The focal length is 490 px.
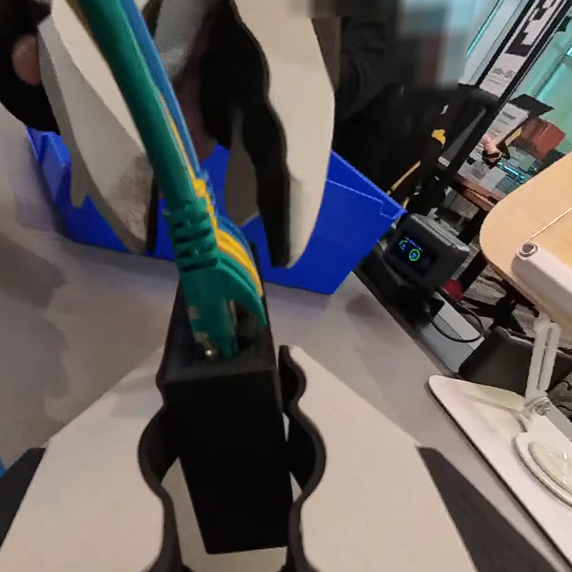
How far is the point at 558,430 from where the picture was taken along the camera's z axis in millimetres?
492

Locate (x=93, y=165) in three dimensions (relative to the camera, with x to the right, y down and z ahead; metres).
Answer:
(-0.046, -0.026, 0.120)

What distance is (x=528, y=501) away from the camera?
1.137 feet

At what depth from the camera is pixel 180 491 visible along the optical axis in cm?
20.5

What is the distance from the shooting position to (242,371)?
0.317 ft

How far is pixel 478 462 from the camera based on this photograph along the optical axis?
37.0 cm

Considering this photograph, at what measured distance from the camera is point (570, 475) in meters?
0.404

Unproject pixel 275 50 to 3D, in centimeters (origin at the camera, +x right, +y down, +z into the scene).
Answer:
(-0.5, -6.2, 15.8)

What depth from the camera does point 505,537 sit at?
72 millimetres

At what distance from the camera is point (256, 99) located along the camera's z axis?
0.495 feet

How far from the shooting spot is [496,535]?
0.237 feet
